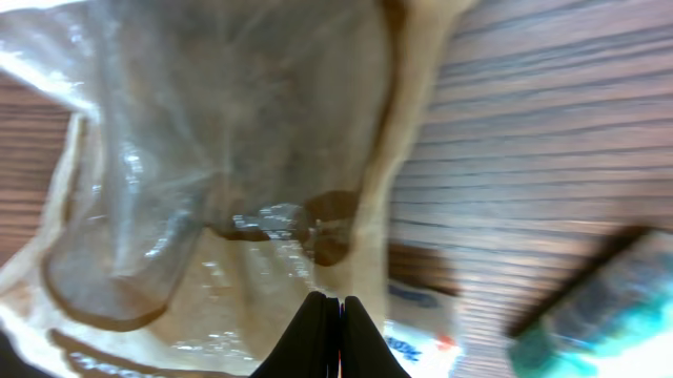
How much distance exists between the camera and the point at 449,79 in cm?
8.7

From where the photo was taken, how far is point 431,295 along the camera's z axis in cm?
13.2

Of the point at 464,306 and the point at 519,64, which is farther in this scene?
the point at 464,306

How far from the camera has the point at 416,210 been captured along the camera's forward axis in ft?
0.371

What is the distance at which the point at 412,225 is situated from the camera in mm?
117

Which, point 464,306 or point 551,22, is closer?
point 551,22

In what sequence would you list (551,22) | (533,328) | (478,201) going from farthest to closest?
(533,328) > (478,201) > (551,22)

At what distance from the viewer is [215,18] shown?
9.4cm

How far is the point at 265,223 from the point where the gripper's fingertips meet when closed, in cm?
4.5

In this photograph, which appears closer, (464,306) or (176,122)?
(176,122)

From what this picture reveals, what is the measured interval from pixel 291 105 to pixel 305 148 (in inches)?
0.57

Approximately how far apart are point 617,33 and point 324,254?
0.102 m

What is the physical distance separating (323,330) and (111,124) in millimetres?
101

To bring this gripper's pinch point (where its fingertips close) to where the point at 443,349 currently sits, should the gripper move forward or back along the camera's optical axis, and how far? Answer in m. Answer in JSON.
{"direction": "forward", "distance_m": 0.022}

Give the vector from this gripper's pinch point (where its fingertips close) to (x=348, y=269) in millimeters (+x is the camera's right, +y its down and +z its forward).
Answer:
(5, -4, 31)

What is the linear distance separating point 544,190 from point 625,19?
4.6 cm

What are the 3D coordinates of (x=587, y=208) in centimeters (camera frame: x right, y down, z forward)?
(7.4, 0.5, 10.0)

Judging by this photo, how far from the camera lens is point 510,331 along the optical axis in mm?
139

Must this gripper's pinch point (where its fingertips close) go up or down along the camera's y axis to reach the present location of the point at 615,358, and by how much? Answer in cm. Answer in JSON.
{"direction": "down", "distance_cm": 1.7}

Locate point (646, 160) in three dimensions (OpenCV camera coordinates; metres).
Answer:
(0.081, -0.008, 0.089)

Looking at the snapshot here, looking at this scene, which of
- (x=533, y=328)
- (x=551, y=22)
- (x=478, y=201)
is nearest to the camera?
(x=551, y=22)

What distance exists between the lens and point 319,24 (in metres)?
0.090

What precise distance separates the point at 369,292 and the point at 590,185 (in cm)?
7.9

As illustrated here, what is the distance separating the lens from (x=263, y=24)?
92mm

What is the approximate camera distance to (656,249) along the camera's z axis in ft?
0.324

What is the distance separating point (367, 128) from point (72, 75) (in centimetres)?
9.9

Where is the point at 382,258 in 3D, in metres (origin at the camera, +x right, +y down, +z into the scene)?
(0.016, 0.026, 0.128)
